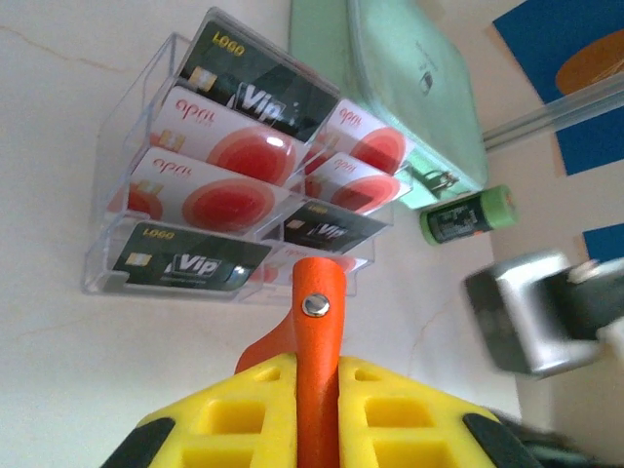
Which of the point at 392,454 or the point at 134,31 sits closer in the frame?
the point at 392,454

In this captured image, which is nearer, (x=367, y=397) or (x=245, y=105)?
(x=367, y=397)

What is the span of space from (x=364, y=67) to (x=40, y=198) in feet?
0.812

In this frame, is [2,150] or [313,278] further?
[2,150]

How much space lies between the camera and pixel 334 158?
0.793 ft

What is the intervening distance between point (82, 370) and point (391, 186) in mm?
226

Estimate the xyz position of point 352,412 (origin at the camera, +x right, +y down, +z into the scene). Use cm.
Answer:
(0.7, 3.0, 6.4)

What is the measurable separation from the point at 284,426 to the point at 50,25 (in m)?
0.276

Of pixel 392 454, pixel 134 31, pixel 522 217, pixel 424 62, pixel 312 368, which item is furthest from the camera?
pixel 522 217

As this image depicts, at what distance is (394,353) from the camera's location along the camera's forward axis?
388 millimetres

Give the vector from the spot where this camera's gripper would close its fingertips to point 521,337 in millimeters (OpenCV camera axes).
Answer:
(74, 3, 45)

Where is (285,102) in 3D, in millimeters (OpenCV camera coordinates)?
(-15, -71, 208)

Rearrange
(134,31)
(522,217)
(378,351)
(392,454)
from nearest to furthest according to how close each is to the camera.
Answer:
(392,454)
(134,31)
(378,351)
(522,217)

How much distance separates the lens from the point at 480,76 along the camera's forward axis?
65.5 centimetres

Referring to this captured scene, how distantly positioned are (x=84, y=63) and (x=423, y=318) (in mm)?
400

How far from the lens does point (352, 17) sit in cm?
33.1

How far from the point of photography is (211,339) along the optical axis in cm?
25.0

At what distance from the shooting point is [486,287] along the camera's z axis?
154 mm

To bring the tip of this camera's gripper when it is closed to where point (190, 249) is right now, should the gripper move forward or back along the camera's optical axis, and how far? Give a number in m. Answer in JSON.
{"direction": "forward", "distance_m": 0.121}

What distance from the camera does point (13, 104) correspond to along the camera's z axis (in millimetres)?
204

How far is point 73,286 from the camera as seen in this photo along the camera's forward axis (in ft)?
0.662

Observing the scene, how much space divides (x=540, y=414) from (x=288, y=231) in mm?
604

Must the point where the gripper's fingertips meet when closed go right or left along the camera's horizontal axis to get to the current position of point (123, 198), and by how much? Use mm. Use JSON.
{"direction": "left", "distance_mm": 94}

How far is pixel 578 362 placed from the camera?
0.129 meters

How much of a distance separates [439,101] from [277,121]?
283 mm

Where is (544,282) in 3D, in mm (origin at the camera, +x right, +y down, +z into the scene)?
(82, 17, 134)

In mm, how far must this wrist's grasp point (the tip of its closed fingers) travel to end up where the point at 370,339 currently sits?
287
